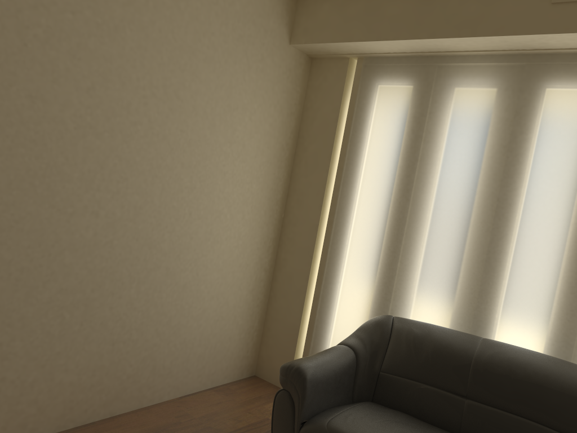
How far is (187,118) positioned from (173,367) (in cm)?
165

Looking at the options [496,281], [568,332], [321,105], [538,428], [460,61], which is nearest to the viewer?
[538,428]

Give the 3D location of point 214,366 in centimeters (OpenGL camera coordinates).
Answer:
(-54, -110, -369)

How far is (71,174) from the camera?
256 centimetres

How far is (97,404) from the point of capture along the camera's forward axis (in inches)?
115

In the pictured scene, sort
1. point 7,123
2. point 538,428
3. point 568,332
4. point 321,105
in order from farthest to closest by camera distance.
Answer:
point 321,105
point 568,332
point 538,428
point 7,123

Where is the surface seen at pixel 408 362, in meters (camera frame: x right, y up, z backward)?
(0.69, -0.83, -2.86)

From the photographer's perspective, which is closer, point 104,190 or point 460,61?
point 104,190

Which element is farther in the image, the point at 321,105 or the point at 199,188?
the point at 321,105

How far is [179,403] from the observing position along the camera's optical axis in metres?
3.36

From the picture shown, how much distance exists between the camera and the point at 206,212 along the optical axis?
11.0ft

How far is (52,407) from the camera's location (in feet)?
8.87

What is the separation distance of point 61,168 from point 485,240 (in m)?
2.44

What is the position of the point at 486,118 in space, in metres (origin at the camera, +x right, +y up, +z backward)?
(1.23, 0.61, -3.10)

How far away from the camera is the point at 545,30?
2672 millimetres

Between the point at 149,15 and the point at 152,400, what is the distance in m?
2.36

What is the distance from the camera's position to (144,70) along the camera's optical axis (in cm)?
279

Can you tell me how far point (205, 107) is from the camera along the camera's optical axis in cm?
318

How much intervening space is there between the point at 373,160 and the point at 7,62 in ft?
7.54

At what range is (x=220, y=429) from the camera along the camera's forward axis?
3103 millimetres

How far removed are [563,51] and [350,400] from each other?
7.71 feet

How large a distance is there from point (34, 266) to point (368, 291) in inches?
83.1
